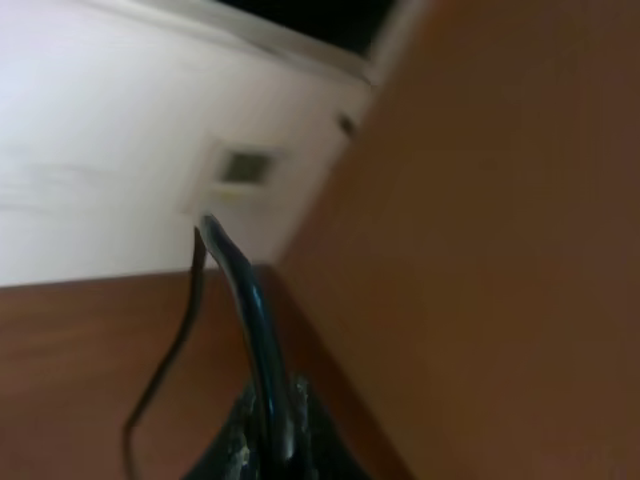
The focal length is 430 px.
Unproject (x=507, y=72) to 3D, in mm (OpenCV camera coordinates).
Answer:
(229, -206, 550)

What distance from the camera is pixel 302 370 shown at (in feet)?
2.23

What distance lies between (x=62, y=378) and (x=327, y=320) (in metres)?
0.42

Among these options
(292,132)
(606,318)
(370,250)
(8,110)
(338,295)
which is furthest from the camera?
(338,295)

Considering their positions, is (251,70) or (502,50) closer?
(251,70)

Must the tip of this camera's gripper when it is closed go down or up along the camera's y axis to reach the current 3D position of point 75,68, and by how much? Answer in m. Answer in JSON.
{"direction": "up", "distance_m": 0.198}

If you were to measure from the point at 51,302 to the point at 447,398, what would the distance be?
21.54 inches

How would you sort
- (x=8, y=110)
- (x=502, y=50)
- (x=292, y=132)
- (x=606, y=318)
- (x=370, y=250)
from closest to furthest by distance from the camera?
(x=8, y=110), (x=606, y=318), (x=502, y=50), (x=292, y=132), (x=370, y=250)

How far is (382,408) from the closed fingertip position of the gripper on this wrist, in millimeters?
638

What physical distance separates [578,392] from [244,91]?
0.52 m

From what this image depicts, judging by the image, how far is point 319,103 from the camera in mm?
618

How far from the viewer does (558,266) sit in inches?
20.27

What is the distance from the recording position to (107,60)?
15.88 inches

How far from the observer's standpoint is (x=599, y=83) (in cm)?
48.5

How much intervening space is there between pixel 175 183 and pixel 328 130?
0.25 m

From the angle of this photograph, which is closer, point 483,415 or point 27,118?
point 27,118

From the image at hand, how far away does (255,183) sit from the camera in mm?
650

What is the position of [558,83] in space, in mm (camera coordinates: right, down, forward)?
(269, -178, 513)

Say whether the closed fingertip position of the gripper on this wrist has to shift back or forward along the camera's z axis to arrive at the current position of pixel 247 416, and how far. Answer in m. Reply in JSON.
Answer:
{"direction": "back", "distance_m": 0.024}

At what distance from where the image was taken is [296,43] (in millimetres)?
576

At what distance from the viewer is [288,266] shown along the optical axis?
2.721 feet

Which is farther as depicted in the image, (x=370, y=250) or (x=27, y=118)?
(x=370, y=250)

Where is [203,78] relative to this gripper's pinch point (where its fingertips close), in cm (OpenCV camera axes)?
(-12.4, -21.8, 38.5)

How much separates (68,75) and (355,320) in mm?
527

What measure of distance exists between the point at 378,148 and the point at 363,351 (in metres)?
0.32

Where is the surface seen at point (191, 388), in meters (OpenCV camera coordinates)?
(-0.169, 0.194, 0.553)

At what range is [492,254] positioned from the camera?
0.56 m
